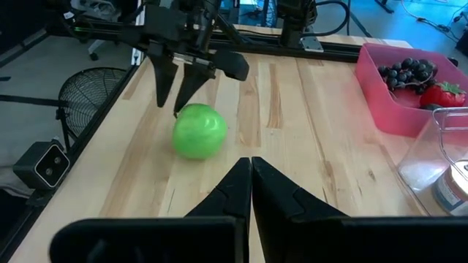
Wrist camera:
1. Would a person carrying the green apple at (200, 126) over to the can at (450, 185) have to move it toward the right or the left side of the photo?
right
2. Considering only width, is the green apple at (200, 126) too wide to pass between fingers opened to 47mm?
yes
